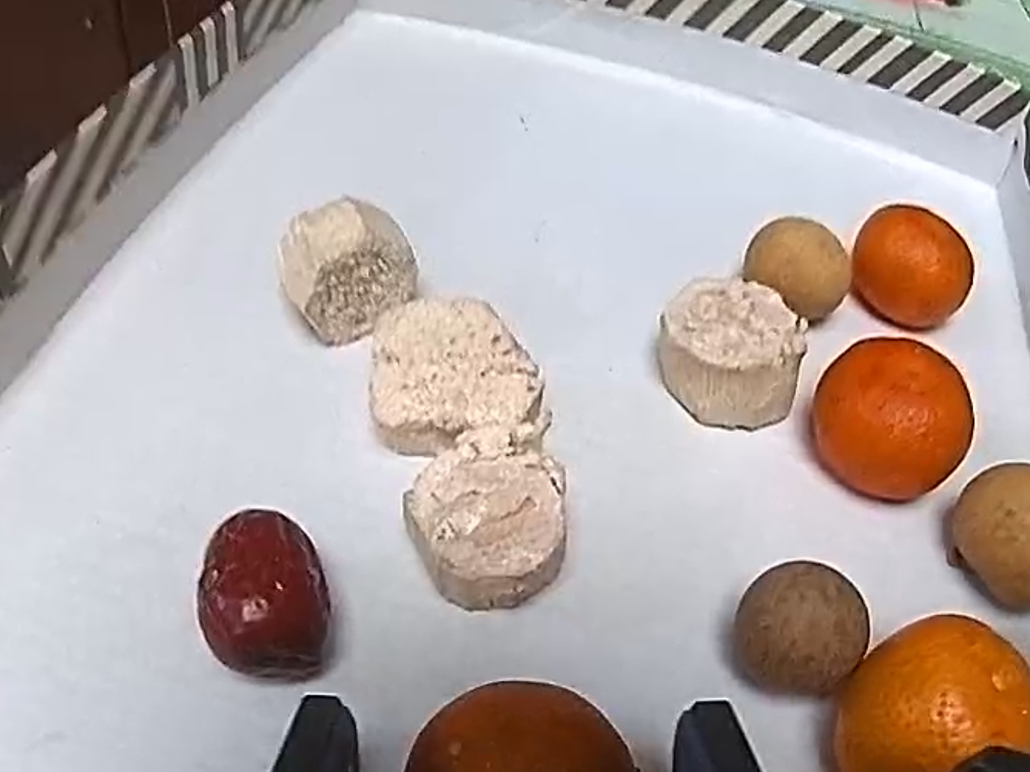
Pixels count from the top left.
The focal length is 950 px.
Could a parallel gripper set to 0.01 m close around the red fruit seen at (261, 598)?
No.
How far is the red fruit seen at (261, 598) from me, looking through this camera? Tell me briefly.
Estimated at 0.138 m.
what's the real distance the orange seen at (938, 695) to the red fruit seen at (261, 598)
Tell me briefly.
roughly 0.101 m
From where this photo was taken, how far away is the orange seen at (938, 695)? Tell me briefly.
Depth: 0.128 m.
